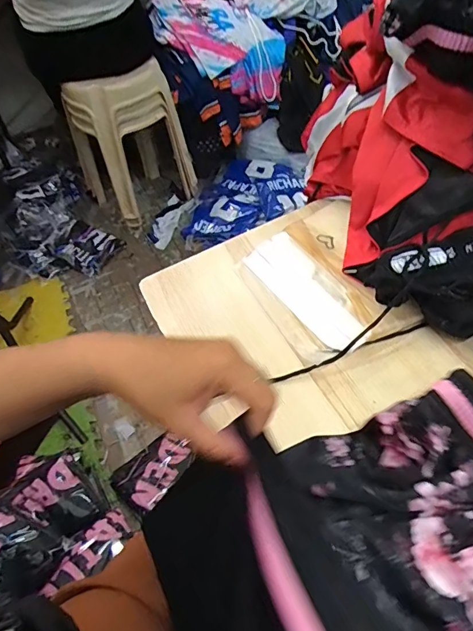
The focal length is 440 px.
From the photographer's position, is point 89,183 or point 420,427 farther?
point 89,183

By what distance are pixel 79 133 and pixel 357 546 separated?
1606 millimetres

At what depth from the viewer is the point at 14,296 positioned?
1535 millimetres

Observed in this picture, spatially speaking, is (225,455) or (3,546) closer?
(225,455)

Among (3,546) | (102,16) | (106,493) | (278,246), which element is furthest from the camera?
(102,16)

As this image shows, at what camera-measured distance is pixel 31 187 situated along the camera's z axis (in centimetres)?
172.8

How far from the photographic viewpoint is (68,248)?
5.521 ft

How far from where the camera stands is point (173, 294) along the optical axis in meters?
0.604

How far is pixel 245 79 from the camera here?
155.9cm

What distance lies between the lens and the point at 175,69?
5.181 feet

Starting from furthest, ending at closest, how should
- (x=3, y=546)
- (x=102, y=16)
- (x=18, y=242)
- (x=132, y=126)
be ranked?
(x=18, y=242) → (x=132, y=126) → (x=102, y=16) → (x=3, y=546)

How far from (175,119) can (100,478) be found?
4.108 feet

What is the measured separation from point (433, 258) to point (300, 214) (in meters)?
0.231

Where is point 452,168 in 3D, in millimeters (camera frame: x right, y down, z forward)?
(241, -164, 495)

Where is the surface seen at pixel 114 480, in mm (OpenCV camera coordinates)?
(-299, 408, 1069)

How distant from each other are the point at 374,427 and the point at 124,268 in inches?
53.39

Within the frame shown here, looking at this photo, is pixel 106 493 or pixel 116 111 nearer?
pixel 106 493

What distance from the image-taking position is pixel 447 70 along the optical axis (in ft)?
1.531

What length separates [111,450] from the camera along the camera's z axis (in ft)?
3.806

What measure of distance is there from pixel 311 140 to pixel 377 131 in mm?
186

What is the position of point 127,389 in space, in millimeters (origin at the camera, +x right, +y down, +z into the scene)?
(-70, 49, 285)

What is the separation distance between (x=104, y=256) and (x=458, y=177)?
138.2 centimetres

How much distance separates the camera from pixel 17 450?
1.154 meters
